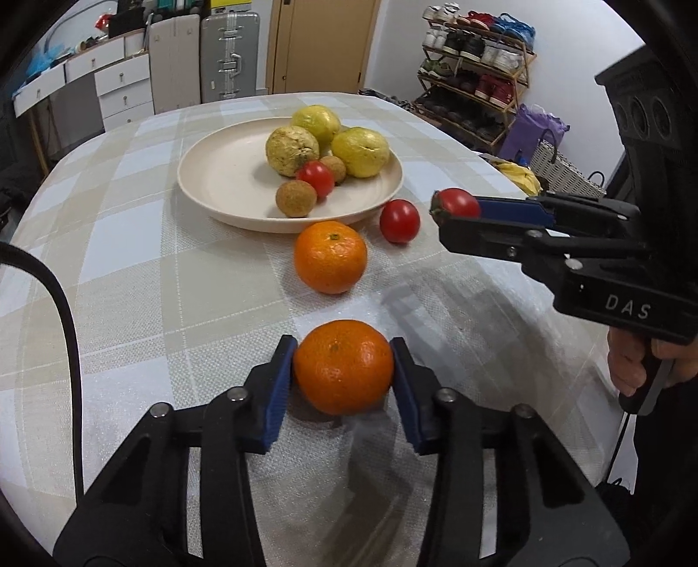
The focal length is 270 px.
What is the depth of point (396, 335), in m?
0.14
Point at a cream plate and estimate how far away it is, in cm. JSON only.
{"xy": [218, 174], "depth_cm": 21.5}
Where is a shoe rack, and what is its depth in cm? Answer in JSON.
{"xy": [475, 73], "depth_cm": 113.2}
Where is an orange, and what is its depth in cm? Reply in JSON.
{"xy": [343, 366], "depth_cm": 9.1}
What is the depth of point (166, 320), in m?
0.13
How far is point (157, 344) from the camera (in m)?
0.12
